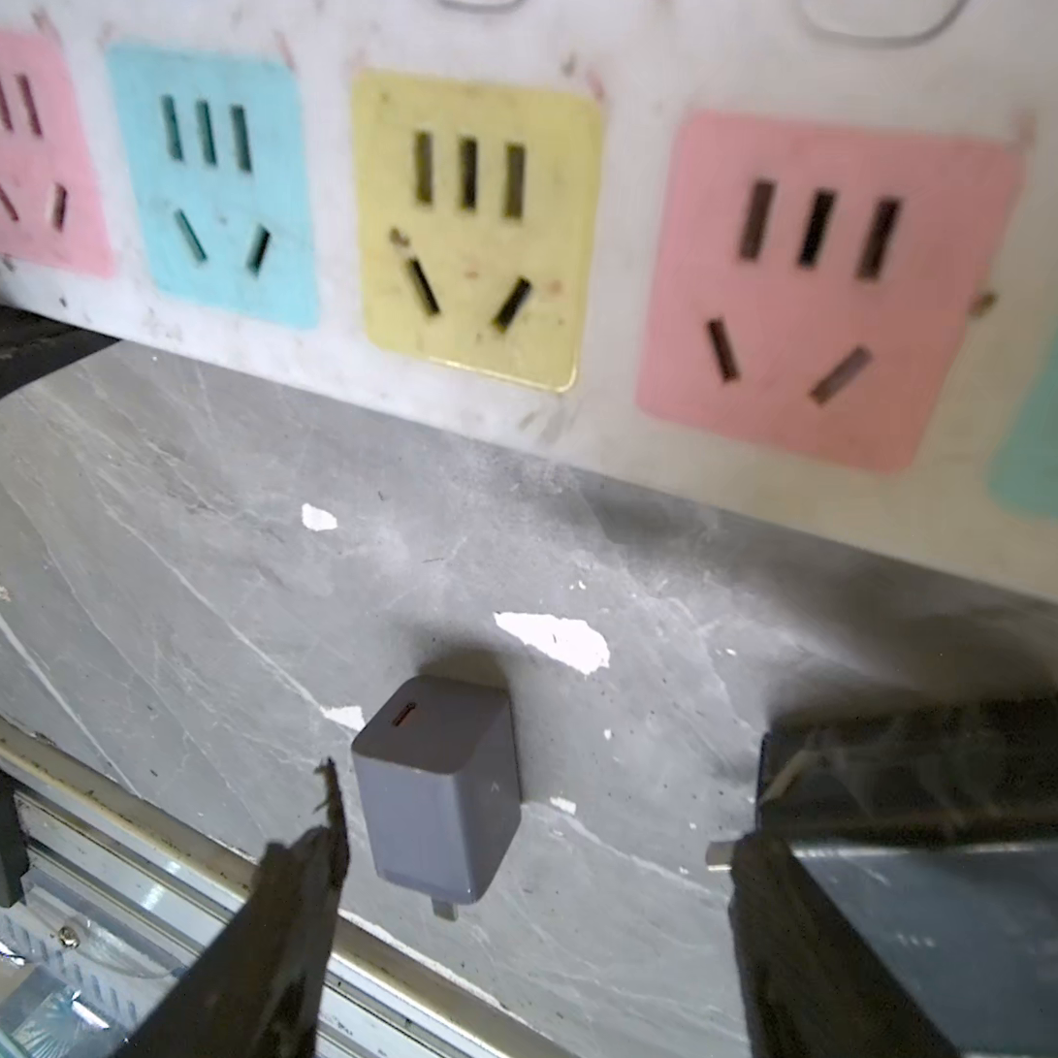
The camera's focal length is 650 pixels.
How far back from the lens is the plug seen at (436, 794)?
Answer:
133mm
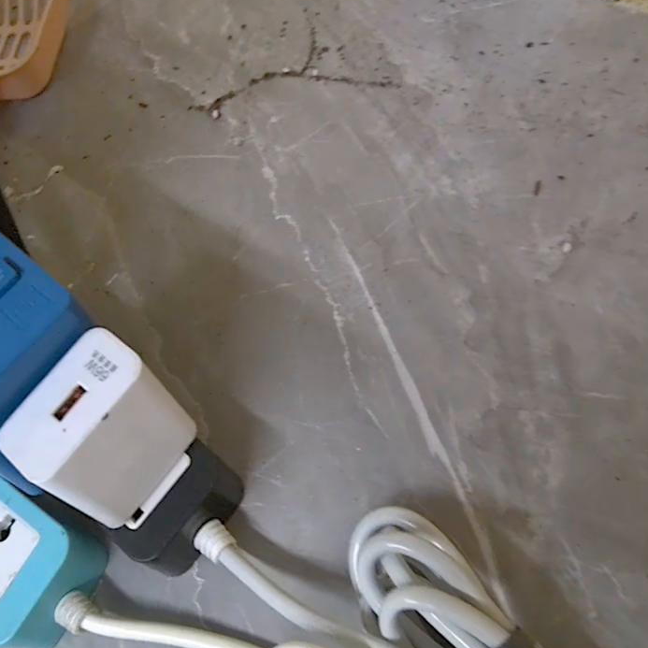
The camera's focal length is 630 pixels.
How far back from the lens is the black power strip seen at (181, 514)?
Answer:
233mm
